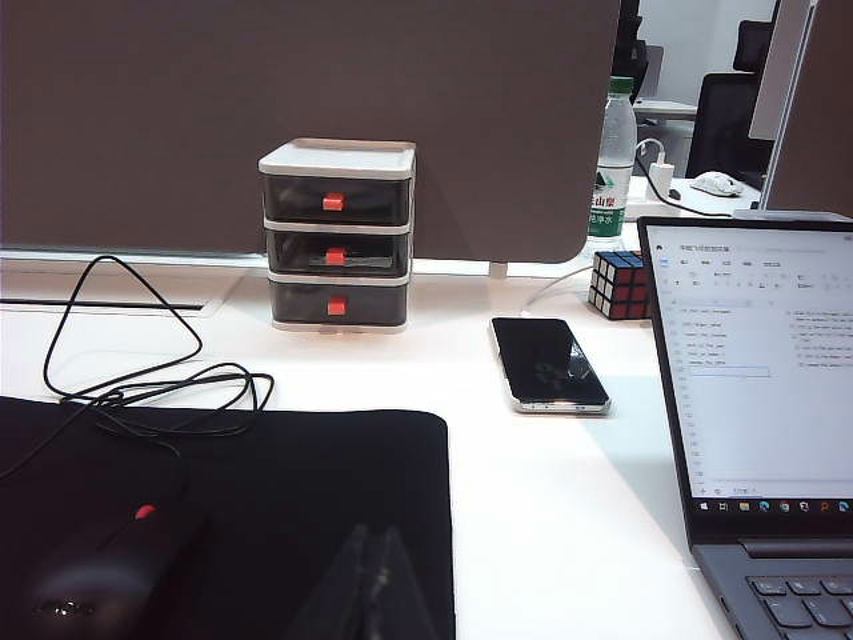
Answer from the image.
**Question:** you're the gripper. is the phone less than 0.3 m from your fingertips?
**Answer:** no

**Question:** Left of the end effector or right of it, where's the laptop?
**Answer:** right

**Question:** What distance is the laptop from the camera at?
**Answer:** 0.34 m

